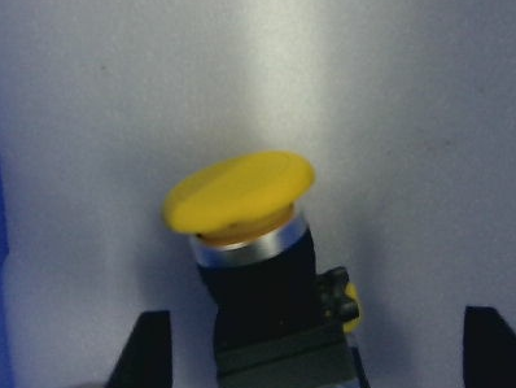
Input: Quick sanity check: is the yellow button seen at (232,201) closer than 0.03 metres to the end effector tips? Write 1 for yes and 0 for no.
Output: 0
